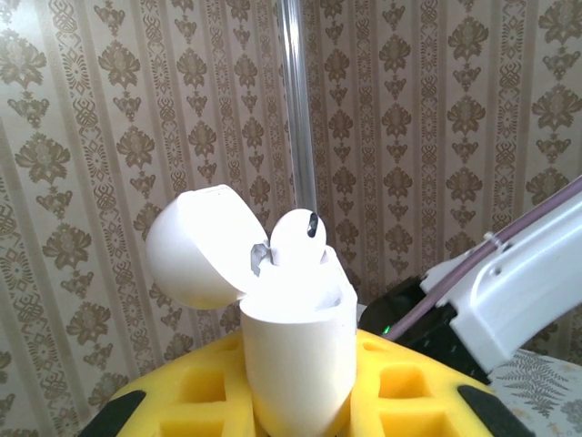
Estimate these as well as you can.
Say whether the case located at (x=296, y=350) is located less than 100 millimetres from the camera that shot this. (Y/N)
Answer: Y.
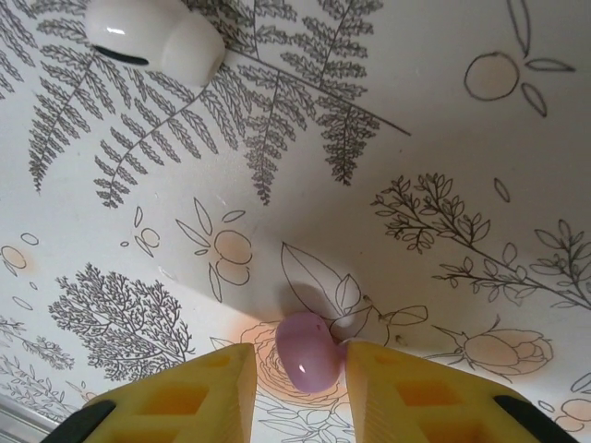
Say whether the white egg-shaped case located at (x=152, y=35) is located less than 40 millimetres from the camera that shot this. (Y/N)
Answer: N.
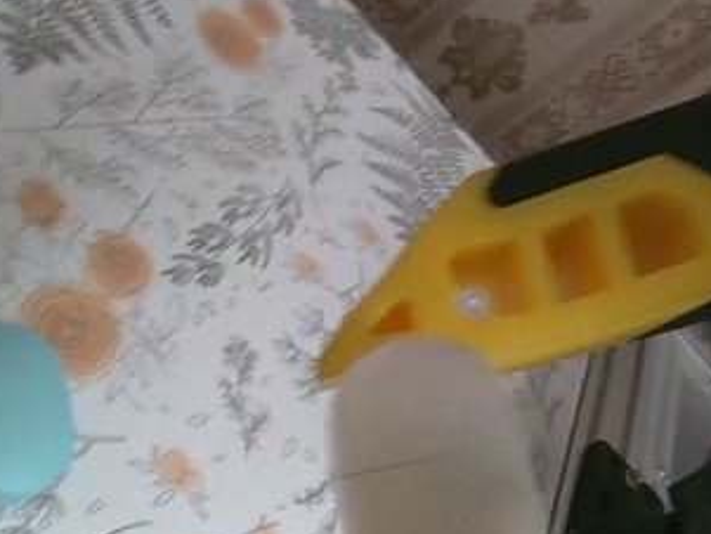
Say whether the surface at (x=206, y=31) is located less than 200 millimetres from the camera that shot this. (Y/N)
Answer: N.
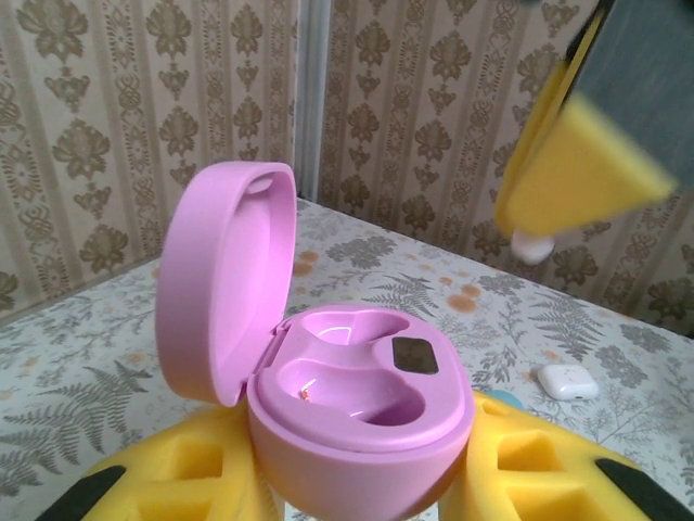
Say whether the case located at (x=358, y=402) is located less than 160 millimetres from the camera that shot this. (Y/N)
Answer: Y.
